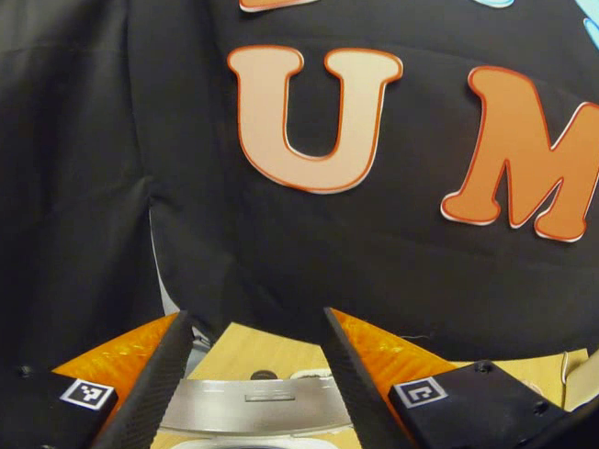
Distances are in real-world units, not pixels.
How far from the spot at [50, 91] is the spot at [356, 362]? No need to be exact.
0.66 m.
Who is nearer to the camera, the spot at [240, 180] or the spot at [356, 362]?
The spot at [356, 362].
What's the camera's distance to the spot at [50, 91]? No need to be exact.
0.36 m.
